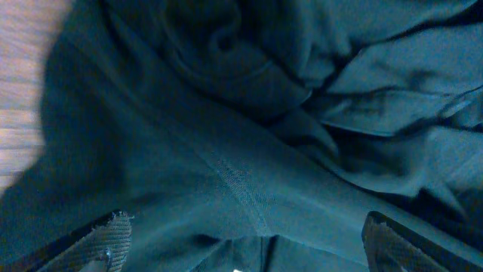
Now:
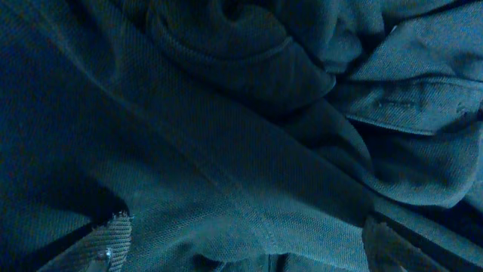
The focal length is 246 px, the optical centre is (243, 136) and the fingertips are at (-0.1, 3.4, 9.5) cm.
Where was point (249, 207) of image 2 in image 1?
[244, 192]
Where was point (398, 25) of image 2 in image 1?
[362, 49]
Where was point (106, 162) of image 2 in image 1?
[130, 156]
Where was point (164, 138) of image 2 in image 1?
[177, 136]
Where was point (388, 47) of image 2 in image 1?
[354, 67]
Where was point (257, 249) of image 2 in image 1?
[250, 230]
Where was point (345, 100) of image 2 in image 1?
[320, 108]
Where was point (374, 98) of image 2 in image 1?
[343, 107]
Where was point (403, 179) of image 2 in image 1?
[365, 170]
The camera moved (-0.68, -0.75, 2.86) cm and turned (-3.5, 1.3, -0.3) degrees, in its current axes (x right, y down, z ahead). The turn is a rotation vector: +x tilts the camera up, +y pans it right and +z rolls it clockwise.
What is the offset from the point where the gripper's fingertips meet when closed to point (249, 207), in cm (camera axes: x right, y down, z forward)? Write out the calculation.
Same point in image 1: (244, 192)
Lens distortion: small
Without the rotation = (244, 192) rotated by (3.5, -1.3, 0.3) degrees = (238, 176)
Parallax in y = 176 - 207 = -31 px
Pixels from centre = 176 - 136 = 40 px
Depth = (focal length * move down - pixels from centre * move ahead) / parallax = (246 * (-0.75) - 40 * 2.86) / (-31) = (-184.5 - 114.4) / (-31) = -298.9 / (-31) = 9.6 cm
Right of the camera = (x - centre x) * depth / focal length = (249 - 243) * 9.6 / 246 = 0.2 cm
Down from the camera = (y - centre y) * depth / focal length = (207 - 136) * 9.6 / 246 = 2.8 cm
Offset = (right, down, depth) - fingertips = (0.2, 2.8, 9.6) - (-0.1, 3.4, 9.5) = (0.3, -0.6, 0.1) cm
Would closing now pinch that exact spot? yes
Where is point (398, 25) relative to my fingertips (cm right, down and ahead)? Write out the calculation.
Same point in image 1: (362, 49)
Lens distortion: small
Without the rotation = (362, 49) rotated by (3.5, -1.3, 0.3) degrees = (358, 33)
Parallax in x = 358 - 398 = -40 px
Pixels from centre = 358 - 243 = 115 px
Depth = (focal length * move right - pixels from centre * move ahead) / parallax = (246 * (-0.68) - 115 * 2.86) / (-40) = (-167.28 - 328.9) / (-40) = -496.18 / (-40) = 12.4 cm
Right of the camera = (x - centre x) * depth / focal length = (398 - 243) * 12.4 / 246 = 7.8 cm
Down from the camera = (y - centre y) * depth / focal length = (25 - 136) * 12.4 / 246 = -5.6 cm
Offset = (right, down, depth) - fingertips = (7.8, -5.6, 12.4) - (-0.1, 3.4, 9.5) = (7.9, -9.0, 2.9) cm
Would closing now pinch that exact spot? no
